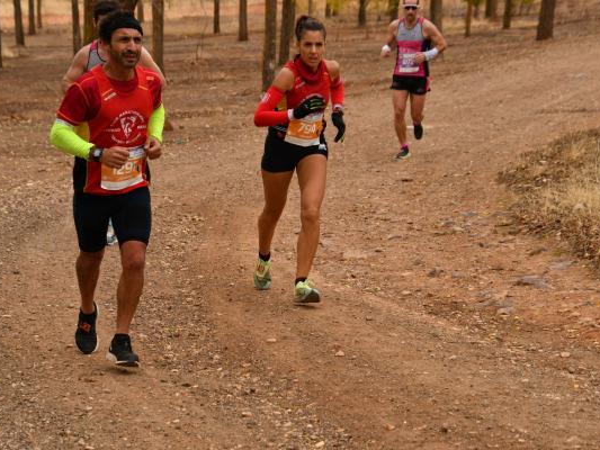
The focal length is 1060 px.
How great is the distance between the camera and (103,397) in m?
6.17

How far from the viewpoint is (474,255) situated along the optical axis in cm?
992

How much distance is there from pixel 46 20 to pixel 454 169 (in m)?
67.2

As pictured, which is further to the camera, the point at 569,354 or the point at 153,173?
the point at 153,173

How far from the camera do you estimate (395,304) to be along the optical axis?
859cm

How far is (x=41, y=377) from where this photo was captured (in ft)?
21.4

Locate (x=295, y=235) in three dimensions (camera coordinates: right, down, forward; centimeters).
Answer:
(-5, 11, 1095)

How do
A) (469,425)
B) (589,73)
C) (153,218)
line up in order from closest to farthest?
(469,425) < (153,218) < (589,73)

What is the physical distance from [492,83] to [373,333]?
579 inches

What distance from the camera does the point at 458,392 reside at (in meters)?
6.29

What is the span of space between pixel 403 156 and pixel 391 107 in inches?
216

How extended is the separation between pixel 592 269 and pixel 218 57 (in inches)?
1092

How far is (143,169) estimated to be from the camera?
6.60 m

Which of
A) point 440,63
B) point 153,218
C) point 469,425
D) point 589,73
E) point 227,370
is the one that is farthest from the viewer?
point 440,63

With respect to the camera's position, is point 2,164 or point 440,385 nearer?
point 440,385

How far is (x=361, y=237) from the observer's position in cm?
1091

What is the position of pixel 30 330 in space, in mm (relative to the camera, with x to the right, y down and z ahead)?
(-1915, 749, 7534)

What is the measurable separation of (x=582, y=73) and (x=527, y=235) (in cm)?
1168

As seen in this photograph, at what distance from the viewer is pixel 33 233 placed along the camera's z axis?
10.9 m

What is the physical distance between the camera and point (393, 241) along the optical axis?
10701 millimetres

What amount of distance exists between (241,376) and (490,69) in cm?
1835

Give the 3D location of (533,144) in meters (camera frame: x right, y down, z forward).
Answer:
(3.12, -1.08, 14.27)

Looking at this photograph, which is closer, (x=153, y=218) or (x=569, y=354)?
(x=569, y=354)
